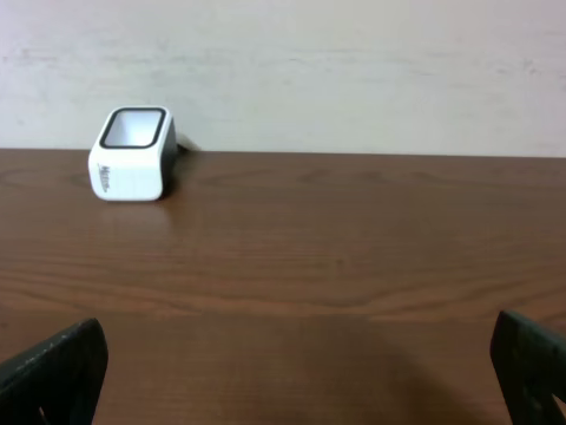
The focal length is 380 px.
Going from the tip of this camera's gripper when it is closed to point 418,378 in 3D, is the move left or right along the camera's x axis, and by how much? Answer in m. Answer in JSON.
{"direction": "right", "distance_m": 0.093}

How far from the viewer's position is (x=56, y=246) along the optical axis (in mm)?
407

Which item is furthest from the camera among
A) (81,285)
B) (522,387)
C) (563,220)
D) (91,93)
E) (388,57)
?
(91,93)

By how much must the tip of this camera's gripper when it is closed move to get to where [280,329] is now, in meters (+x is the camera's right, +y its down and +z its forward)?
(-0.004, 0.059, 0.211)

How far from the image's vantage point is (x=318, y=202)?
478 millimetres

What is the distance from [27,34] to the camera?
543mm

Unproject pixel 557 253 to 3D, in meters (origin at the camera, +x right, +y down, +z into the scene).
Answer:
(0.282, 0.042, 0.383)

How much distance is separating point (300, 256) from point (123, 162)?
0.241m

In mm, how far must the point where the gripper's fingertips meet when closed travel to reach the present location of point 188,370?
209

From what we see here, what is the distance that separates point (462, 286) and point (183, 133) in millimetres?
455

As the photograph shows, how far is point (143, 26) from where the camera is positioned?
1.730 feet

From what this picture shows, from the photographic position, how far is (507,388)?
0.290 ft

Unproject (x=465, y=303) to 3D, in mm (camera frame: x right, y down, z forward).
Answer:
(157, 79, 325)

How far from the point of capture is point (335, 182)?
1.712 feet

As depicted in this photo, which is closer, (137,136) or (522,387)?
(522,387)

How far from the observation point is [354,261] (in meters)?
0.378

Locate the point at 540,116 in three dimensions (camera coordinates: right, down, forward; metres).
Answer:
(0.383, -0.143, 0.554)

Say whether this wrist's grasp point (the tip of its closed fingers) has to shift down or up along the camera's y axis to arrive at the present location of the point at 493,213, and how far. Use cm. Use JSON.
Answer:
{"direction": "up", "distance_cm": 3.4}

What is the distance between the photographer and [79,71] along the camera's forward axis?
0.565 m

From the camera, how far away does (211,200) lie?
485 millimetres

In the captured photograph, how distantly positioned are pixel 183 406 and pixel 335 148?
0.443m

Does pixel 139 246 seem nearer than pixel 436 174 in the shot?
Yes

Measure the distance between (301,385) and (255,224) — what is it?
0.676ft

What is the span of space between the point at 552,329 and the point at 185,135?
1.727 feet

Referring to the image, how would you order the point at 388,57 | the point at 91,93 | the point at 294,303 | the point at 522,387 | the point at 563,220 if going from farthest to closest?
the point at 91,93 → the point at 388,57 → the point at 563,220 → the point at 294,303 → the point at 522,387

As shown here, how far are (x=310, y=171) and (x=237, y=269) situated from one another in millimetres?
229
